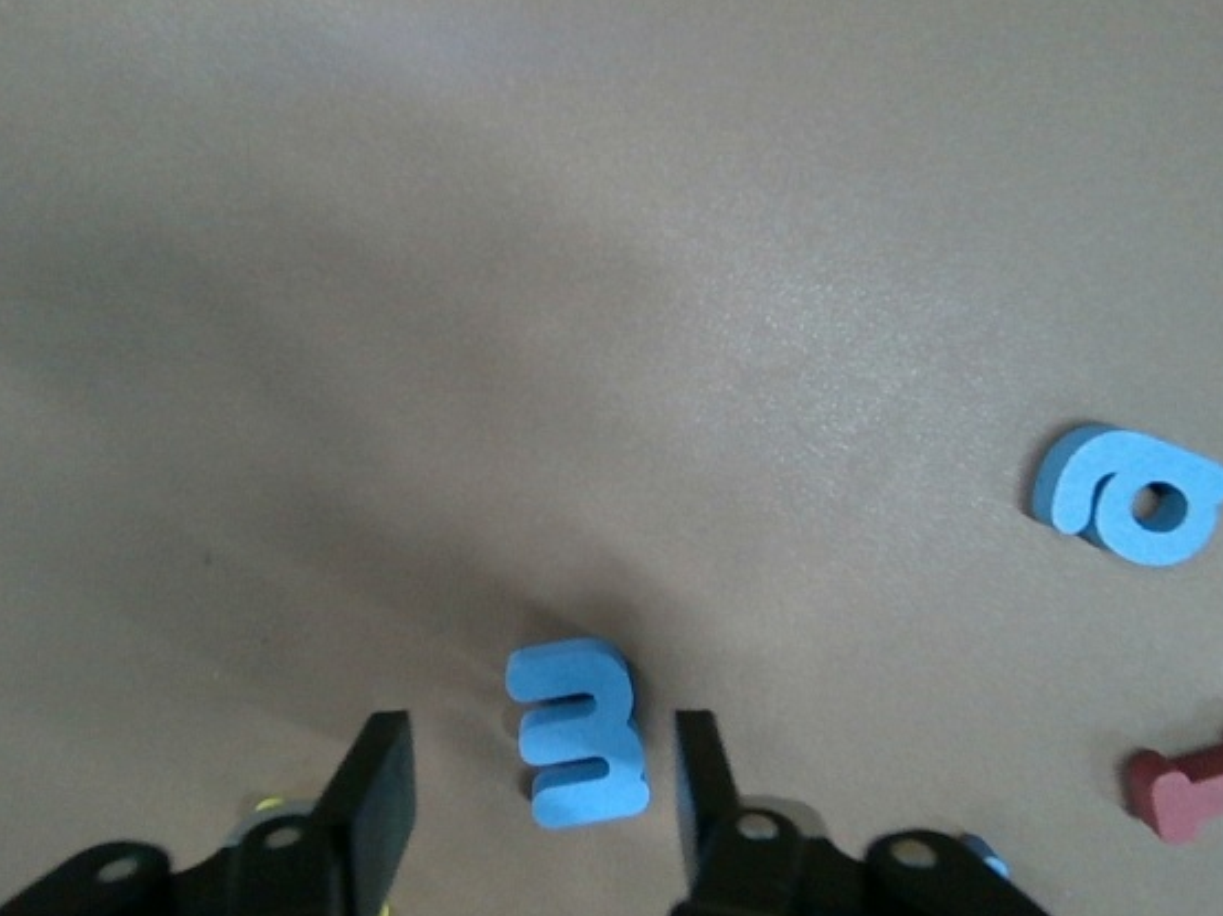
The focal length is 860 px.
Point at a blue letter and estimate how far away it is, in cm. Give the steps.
Location: (577, 731)
Edge pixels: (562, 640), (592, 821)
Size in the image = sqrt((592 - 562)**2 + (821 - 640)**2) = 183 px
Actual size ~ 3.7 cm
Depth = focal length * actual size / size in the image = 860 * 3.7 / 183 = 17.4 cm
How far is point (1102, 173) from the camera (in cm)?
15.8
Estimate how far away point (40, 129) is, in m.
0.153
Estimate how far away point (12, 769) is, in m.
0.173
